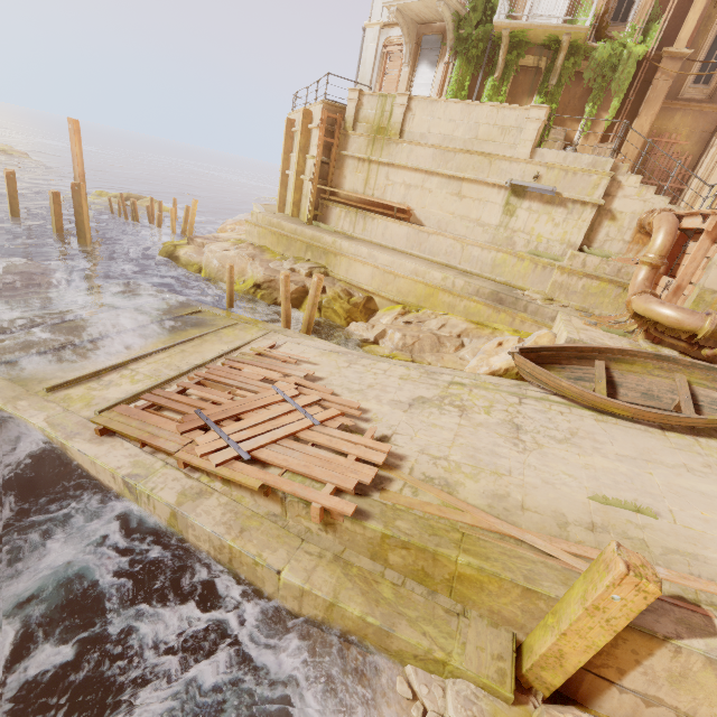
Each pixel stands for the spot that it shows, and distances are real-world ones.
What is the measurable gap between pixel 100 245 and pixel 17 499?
18875 mm

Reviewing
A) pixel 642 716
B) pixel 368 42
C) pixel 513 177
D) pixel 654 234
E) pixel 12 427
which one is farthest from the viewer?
pixel 368 42

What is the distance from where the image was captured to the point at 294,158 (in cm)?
2000

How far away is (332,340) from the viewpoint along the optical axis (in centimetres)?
1425

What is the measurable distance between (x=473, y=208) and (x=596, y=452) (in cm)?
1027

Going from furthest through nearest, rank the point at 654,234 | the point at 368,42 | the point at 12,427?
1. the point at 368,42
2. the point at 654,234
3. the point at 12,427

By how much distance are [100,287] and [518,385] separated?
1460cm

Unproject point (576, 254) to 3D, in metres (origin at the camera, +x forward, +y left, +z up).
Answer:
(11.74, -7.14, 3.39)

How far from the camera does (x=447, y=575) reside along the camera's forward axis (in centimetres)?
464

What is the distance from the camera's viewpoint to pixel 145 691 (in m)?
4.36

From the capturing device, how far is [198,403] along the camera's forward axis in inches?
287

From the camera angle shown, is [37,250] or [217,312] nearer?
[217,312]

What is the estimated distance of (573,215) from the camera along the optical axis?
12.1 meters

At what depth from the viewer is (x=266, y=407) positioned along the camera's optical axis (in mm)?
7281

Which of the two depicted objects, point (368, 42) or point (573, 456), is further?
point (368, 42)

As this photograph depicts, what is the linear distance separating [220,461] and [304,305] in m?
10.1

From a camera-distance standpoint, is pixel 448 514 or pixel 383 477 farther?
pixel 383 477

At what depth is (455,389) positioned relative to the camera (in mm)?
8781

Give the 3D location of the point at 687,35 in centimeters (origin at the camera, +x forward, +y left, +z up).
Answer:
(1354, -1242, 1221)

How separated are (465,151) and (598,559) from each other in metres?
13.8

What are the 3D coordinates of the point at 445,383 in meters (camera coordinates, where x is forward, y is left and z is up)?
(9.09, -2.20, -0.64)

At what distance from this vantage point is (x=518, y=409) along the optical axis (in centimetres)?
796

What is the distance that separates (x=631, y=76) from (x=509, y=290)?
1053cm
